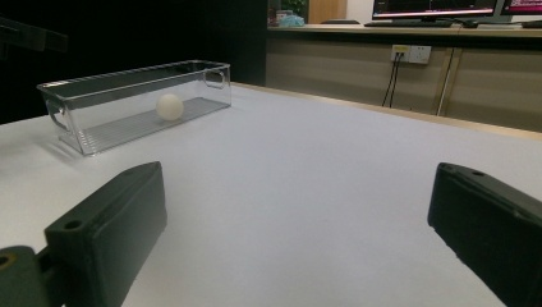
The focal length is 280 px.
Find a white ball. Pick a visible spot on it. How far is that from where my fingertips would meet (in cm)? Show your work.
Where the fingertips would meet: at (292, 169), depth ≈ 11.2 cm
White ball: at (170, 105), depth ≈ 40.3 cm
Forward = object depth − fingertip depth = 40.3 − 11.2 = 29.1 cm
Right of the fingertips ≈ -15.4 cm
Down from the fingertips ≈ -7.6 cm
Straight-line distance = √(forward² + right² + down²) = √(29.1² + (-15.4)² + (-7.6)²) = 33.8 cm
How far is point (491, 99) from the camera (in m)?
1.264
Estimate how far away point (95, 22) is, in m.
0.763
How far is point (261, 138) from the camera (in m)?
0.370
